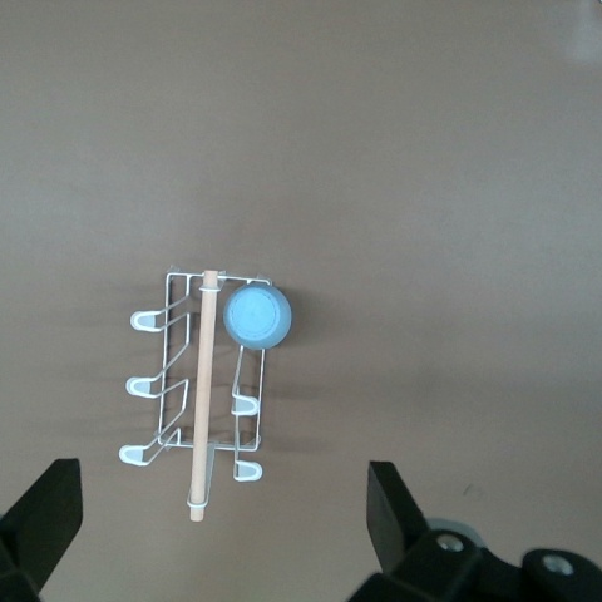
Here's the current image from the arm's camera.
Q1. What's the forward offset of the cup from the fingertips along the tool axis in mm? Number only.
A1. 320

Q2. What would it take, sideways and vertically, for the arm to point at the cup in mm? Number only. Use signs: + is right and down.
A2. (13, -25)

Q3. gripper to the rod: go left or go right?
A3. left

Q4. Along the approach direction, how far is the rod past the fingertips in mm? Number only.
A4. 304

